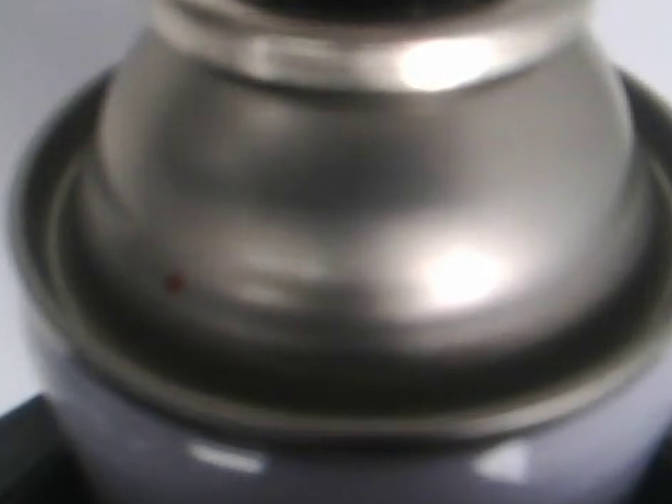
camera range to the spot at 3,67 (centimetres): 16.5
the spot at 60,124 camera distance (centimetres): 17.1
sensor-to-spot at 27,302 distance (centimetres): 16.9
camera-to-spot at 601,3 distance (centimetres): 19.7
